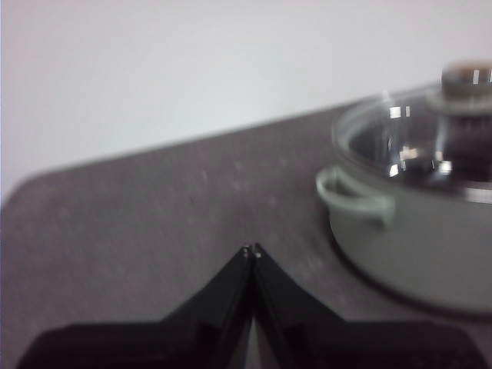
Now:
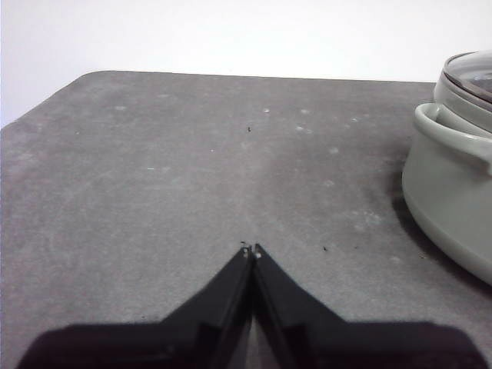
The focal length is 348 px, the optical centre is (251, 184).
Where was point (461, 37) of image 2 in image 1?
[356, 58]
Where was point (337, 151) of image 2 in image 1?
[274, 201]
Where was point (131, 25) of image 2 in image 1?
[53, 125]
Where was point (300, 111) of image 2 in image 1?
[235, 166]
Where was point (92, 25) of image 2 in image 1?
[15, 134]
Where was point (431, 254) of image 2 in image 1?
[370, 288]
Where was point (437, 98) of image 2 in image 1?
[333, 161]
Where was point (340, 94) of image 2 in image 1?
[267, 137]
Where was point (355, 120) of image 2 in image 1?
[284, 163]
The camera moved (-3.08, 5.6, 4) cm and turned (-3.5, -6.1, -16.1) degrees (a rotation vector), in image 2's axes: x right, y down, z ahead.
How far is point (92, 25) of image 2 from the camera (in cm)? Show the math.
Match in image 1: (15, 134)
Lens distortion: small
Corrected for the turn = (15, 134) rotated by (3.5, 6.1, 16.1) degrees = (86, 60)
Parallax in y = 60 - 25 = 35 px
Pixels from centre = 60 - 184 = -124 px
Depth = (focal length · move down - pixels from centre · move ahead) / parallax = (348 · 5.6 - (-124) · 4) / 35 = (1948.8 - (-496)) / 35 = 2444.8 / 35 = 69.9 cm
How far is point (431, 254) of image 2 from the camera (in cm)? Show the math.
Match in image 1: (370, 288)
Lens distortion: small
Corrected for the turn = (370, 288) rotated by (3.5, 6.1, 16.1) degrees = (378, 303)
Parallax in x = 378 - 431 = -53 px
Pixels from centre = 378 - 251 = 127 px
Depth = (focal length · move right - pixels from centre · move ahead) / parallax = (348 · (-3.08) - 127 · 4) / (-53) = (-1071.84 - 508) / (-53) = -1579.84 / (-53) = 29.8 cm
